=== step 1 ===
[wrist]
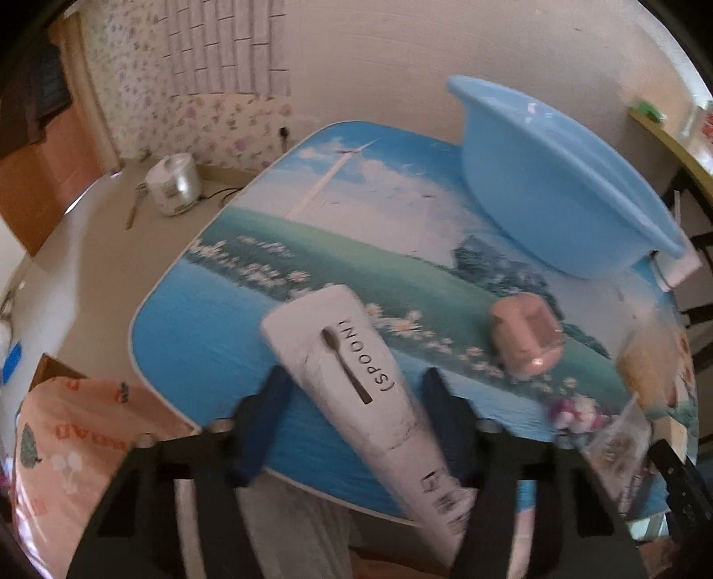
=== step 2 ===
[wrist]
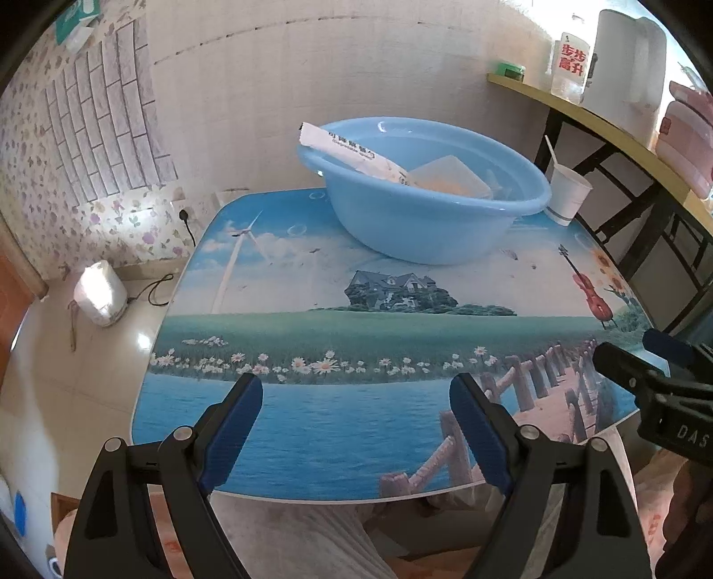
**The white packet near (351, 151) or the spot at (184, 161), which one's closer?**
white packet near (351, 151)

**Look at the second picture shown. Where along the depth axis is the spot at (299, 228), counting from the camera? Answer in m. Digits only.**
0.296

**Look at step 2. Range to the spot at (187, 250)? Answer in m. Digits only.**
0.909

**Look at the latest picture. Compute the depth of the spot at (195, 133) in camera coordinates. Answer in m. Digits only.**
0.567

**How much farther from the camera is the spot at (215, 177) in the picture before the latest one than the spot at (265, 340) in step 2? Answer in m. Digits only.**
0.858

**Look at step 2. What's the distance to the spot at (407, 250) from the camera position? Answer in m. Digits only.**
0.233

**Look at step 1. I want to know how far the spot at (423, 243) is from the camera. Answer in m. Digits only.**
0.182

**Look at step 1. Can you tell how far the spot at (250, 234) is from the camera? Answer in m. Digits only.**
0.178

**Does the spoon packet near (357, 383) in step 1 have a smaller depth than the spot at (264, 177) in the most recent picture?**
yes

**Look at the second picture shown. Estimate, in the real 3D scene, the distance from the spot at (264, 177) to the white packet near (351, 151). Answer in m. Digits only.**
0.602

